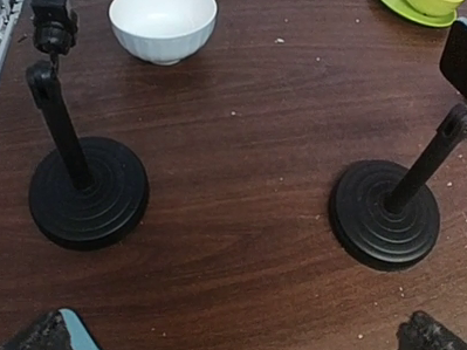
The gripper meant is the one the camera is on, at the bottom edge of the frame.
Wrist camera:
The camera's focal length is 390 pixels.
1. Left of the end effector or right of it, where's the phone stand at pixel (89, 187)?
Left
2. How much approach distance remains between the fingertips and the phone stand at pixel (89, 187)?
21.5 centimetres
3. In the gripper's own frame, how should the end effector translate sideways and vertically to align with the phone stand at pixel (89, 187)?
Left by 12.8 centimetres, down by 8.9 centimetres
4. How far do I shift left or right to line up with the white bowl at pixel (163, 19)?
Left by 8.9 centimetres
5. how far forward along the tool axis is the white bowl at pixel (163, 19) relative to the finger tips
41.4 centimetres
